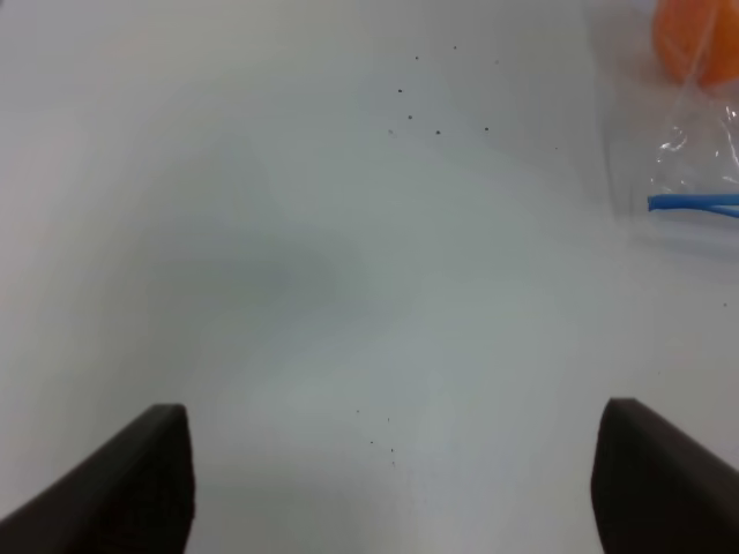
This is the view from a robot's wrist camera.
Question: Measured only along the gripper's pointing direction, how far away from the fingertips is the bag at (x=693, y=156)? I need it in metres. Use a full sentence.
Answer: Measured along the approach axis, the fingertips are short of the bag at (x=693, y=156) by 0.370 metres.

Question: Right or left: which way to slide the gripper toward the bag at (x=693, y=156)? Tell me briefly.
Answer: The bag at (x=693, y=156) lies to the gripper's right.

